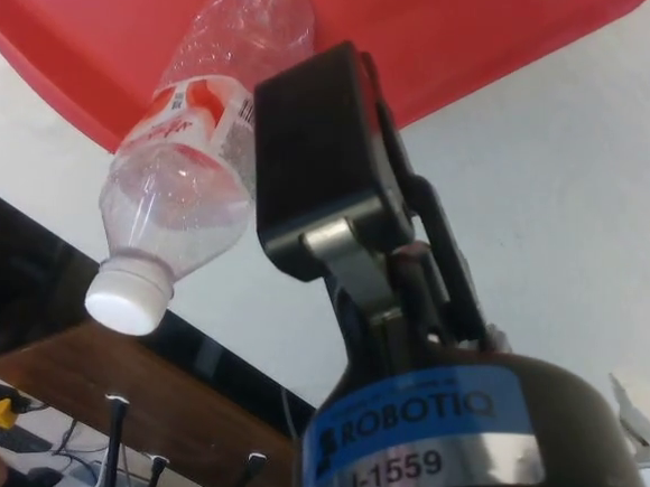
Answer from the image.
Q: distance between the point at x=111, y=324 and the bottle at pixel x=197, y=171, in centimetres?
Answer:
7.6 centimetres.
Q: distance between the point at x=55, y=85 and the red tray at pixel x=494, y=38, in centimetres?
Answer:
29.5 centimetres.
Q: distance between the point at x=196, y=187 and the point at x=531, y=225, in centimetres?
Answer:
30.5 centimetres.
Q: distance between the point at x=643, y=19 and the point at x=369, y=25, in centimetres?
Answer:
15.0 centimetres.
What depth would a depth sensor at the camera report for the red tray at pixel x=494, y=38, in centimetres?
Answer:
39.9 centimetres.
